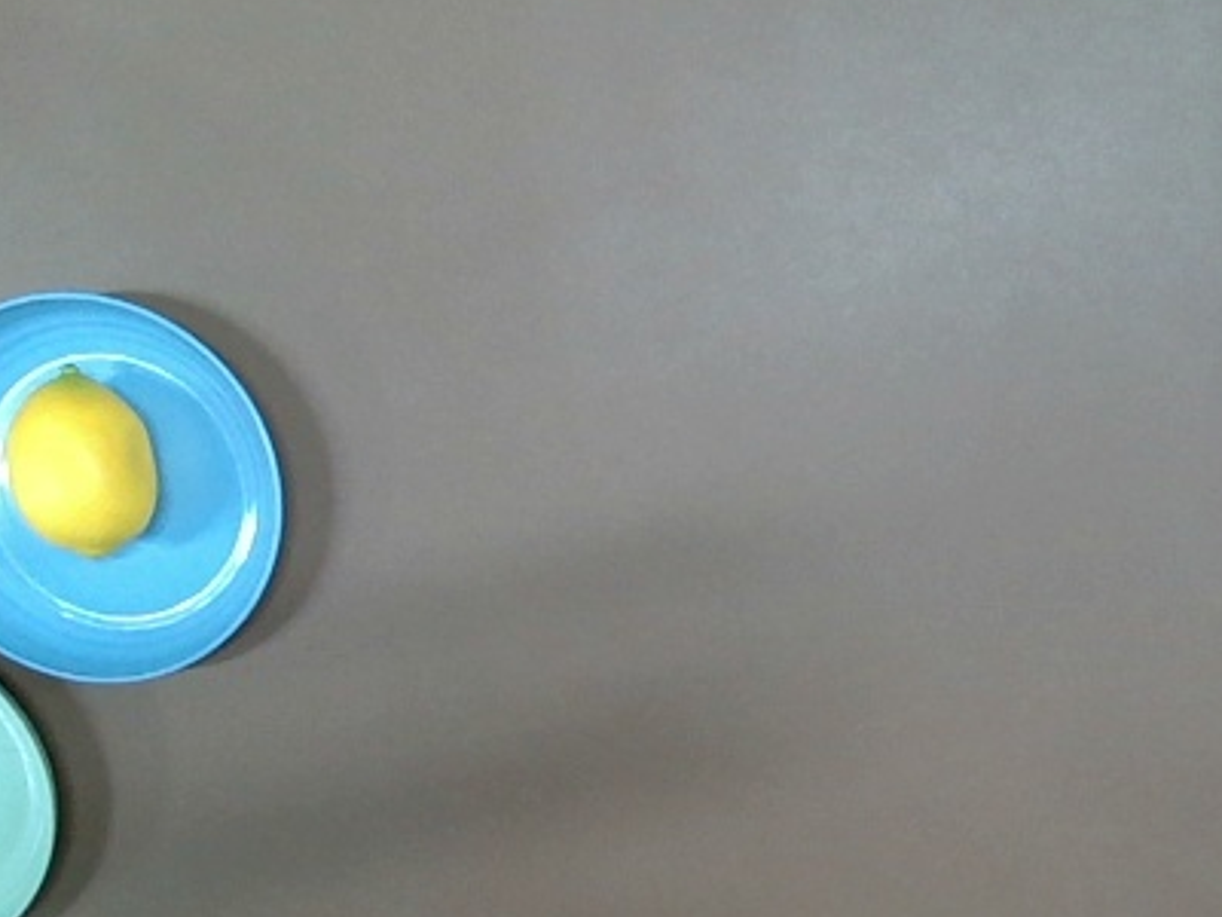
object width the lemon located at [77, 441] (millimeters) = 69
